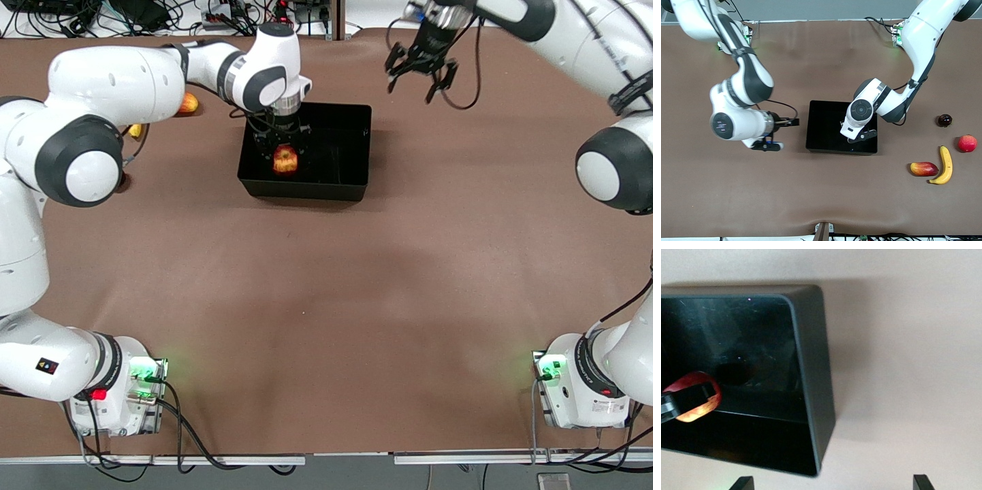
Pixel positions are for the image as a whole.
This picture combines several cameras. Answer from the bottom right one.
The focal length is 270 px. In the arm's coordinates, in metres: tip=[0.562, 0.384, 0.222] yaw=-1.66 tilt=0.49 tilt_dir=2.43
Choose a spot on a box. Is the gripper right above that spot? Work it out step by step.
Box: at (816, 372)
Spot straight below the gripper: (892, 344)
Gap right in the picture ≈ -0.082 m
Gap up in the picture ≈ -0.019 m
Picture right, in the arm's axes = (cos(yaw), sin(yaw)) = (cos(-1.66), sin(-1.66)) = (-0.089, -0.996)
Picture up, in the arm's axes = (-sin(yaw), cos(yaw)) = (0.996, -0.089)
Move = gap right × picture right + gap up × picture up = -0.082 × (-0.089, -0.996) + (-0.019) × (0.996, -0.089) = (-0.012, 0.083) m
New position = tip + move = (0.562, 0.384) + (-0.012, 0.083) = (0.550, 0.467) m
Distance to move = √((-0.012)² + 0.083²) = 0.084 m
Lined up (within 0.02 m)? 0.084 ≥ 0.02, so no
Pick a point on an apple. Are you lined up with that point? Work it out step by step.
Apple: at (696, 412)
Spot straight below the gripper: (892, 344)
Gap right in the picture ≈ -0.273 m
Gap up in the picture ≈ -0.101 m
Picture right, in the arm's axes = (cos(yaw), sin(yaw)) = (cos(-1.66), sin(-1.66)) = (-0.089, -0.996)
Picture up, in the arm's axes = (-sin(yaw), cos(yaw)) = (0.996, -0.089)
Move = gap right × picture right + gap up × picture up = -0.273 × (-0.089, -0.996) + (-0.101) × (0.996, -0.089) = (-0.076, 0.281) m
New position = tip + move = (0.562, 0.384) + (-0.076, 0.281) = (0.486, 0.665) m
Distance to move = √((-0.076)² + 0.281²) = 0.291 m
Lined up (within 0.02 m)? 0.291 ≥ 0.02, so no
